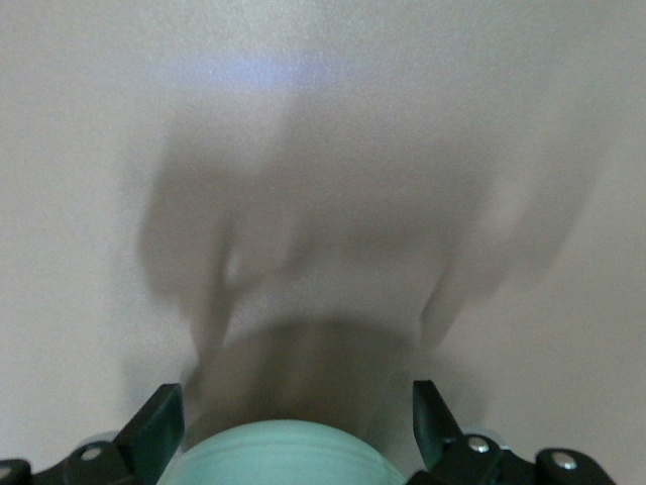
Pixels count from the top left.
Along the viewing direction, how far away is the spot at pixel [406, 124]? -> roughly 12.9 cm
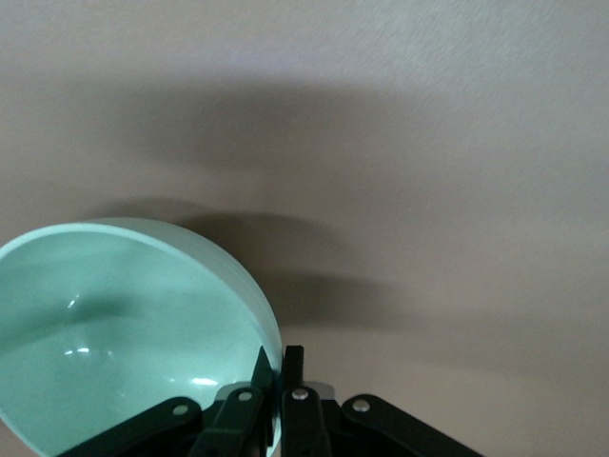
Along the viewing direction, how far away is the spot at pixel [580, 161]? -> roughly 15.2 cm
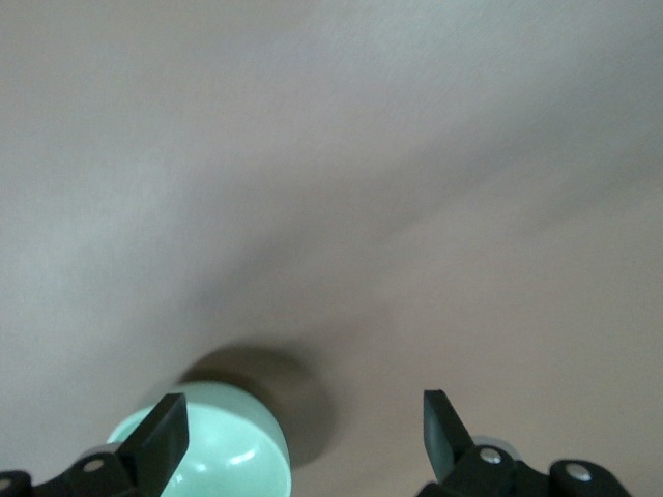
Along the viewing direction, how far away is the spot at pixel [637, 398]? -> roughly 31.6 cm
